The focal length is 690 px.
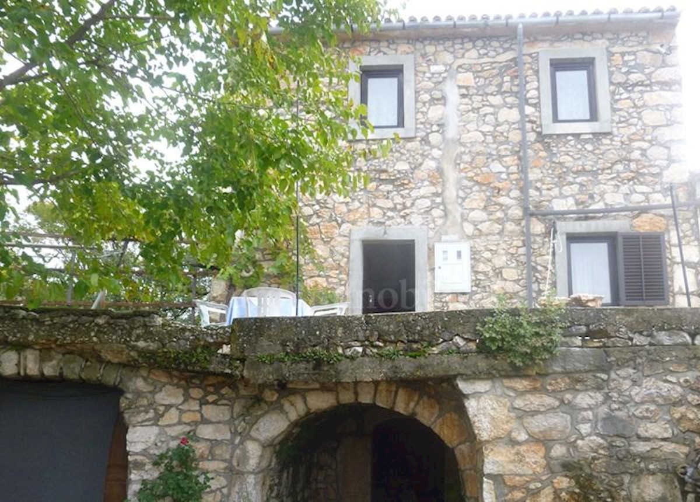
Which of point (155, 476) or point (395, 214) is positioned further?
point (395, 214)

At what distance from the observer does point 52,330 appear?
5.39 metres

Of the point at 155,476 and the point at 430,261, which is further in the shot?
the point at 430,261

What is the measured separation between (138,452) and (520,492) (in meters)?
2.86

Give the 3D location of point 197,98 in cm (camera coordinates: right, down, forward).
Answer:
(-113, -112, 511)

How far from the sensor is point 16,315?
17.9 ft

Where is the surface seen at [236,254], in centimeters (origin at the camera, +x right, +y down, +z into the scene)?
(-131, 4, 797)

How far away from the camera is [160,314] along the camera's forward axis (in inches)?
218

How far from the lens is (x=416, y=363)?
5.01m

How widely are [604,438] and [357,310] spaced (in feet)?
11.5

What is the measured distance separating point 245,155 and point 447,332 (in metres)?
1.96

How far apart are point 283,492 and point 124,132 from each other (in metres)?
3.33

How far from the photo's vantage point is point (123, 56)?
485 centimetres

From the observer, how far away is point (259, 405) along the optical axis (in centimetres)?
541

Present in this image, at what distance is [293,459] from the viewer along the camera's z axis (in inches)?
245

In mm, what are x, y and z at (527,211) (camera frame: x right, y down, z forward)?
(2012, -453, 7832)

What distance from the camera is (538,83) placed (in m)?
8.20

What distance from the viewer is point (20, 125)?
4.53 m

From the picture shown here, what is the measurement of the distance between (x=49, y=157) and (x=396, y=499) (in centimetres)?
566

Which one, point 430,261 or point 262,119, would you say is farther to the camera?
point 430,261

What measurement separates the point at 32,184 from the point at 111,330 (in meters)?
1.31
